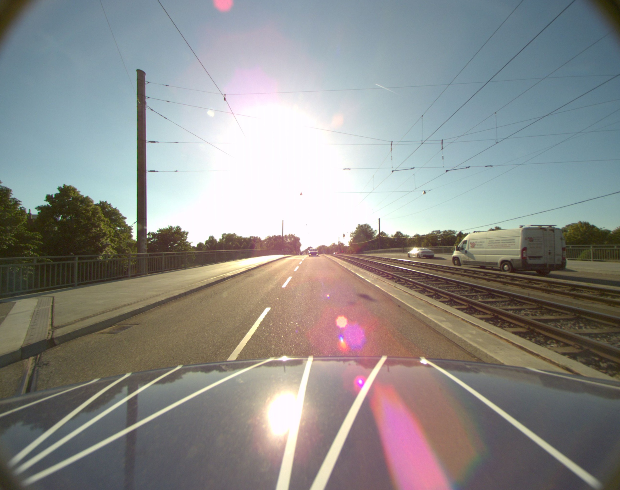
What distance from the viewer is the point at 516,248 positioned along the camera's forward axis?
1110 centimetres

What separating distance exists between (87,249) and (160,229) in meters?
18.1

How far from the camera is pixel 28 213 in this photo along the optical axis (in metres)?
23.2

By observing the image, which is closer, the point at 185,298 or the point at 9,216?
the point at 185,298

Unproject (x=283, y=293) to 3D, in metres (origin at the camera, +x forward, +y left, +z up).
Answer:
(8.02, 1.01, -1.70)

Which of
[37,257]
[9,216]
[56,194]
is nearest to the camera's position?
[9,216]

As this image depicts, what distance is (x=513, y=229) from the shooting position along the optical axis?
11.6 metres

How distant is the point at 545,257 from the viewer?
382 inches

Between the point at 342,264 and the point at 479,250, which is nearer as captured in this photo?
the point at 479,250

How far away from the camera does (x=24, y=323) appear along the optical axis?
15.7 feet

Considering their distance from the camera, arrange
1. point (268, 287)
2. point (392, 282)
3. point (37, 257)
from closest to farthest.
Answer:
point (392, 282) → point (268, 287) → point (37, 257)

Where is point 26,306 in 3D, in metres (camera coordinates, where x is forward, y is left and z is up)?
(6.13, 8.02, -1.66)

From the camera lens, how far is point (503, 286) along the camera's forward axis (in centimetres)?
748

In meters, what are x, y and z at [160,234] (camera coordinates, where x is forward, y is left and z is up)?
(44.36, 30.75, 2.65)

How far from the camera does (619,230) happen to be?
58.2 meters

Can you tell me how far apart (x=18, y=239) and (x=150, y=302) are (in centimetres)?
2990

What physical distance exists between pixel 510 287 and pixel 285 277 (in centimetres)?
961

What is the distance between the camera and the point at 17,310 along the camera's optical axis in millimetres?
5795

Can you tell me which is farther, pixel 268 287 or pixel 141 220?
pixel 141 220

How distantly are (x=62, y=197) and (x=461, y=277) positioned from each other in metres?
46.3

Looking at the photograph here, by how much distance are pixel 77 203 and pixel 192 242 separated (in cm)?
2357

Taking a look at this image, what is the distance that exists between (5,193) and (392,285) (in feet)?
121

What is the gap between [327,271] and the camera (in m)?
14.6
